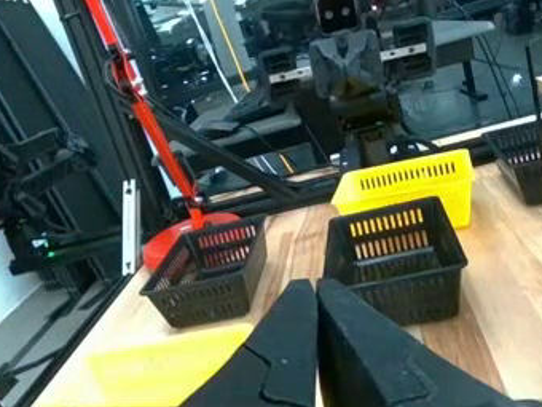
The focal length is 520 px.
* **the spot at (384, 224) observed depth:** 512 mm
* **the spot at (408, 380) vs the spot at (357, 118) farther:** The spot at (357, 118)
* **farthest of the spot at (499, 288) and the spot at (247, 289):** The spot at (247, 289)
* **the spot at (196, 294) distance to camera:** 512 mm
* **the spot at (294, 99) z-depth:** 589 mm
* **Euclidean distance the spot at (408, 380) to the spot at (294, 99):** 543 mm
